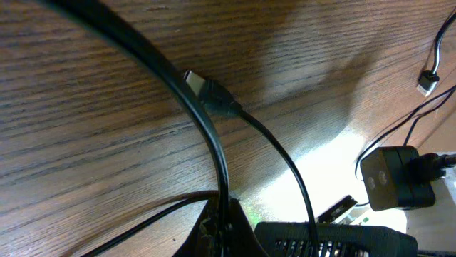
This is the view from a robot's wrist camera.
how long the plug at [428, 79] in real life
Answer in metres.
It comes to about 0.023 metres.
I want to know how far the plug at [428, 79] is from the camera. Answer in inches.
Around 8.3 inches.
